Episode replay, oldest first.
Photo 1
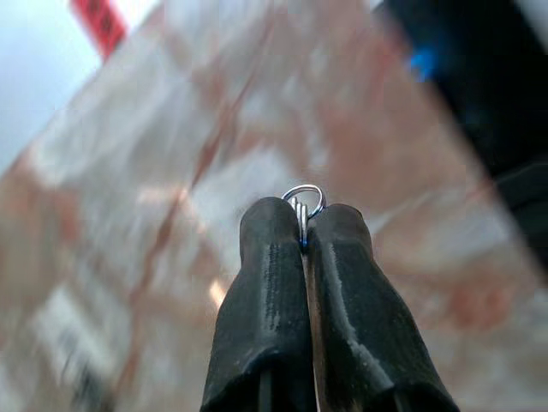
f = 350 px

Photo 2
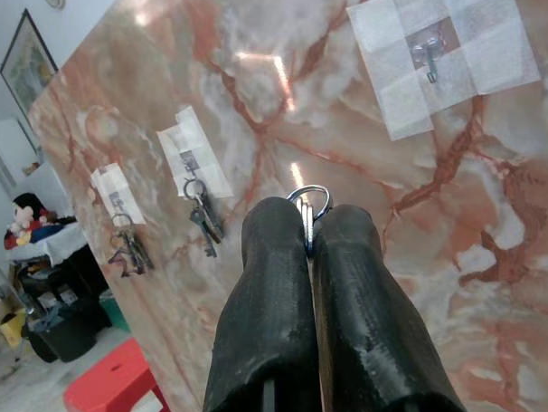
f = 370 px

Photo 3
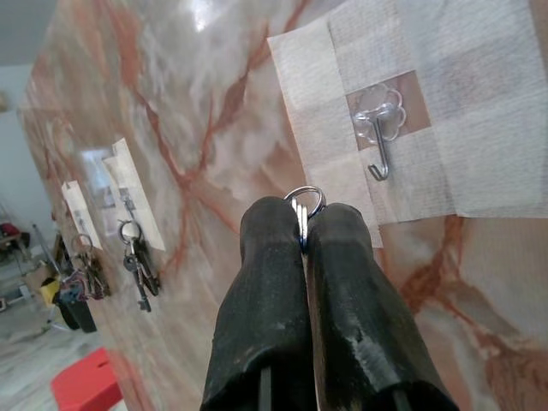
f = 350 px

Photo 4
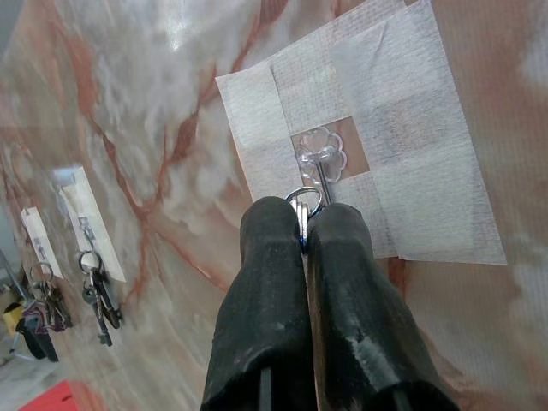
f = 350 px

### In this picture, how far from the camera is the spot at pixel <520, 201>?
~4.0 in

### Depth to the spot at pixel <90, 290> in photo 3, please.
~21.3 in

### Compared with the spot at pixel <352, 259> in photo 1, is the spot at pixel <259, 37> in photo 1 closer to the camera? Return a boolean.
false

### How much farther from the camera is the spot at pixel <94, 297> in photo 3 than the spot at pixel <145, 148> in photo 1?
8.5 in

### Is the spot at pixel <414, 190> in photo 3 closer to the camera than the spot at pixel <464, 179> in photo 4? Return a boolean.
false

